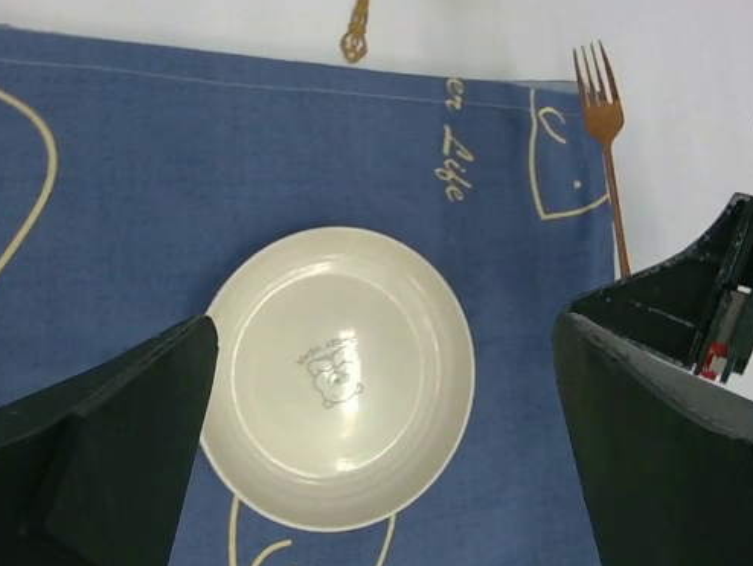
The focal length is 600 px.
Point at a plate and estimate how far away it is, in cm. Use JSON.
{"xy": [342, 401], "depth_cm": 41.6}
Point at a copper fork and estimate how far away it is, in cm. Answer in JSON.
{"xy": [602, 101], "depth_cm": 53.5}
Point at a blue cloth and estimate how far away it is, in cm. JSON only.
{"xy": [148, 165], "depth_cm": 38.4}
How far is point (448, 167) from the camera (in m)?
0.471
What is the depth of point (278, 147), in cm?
41.8
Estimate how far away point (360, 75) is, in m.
0.442
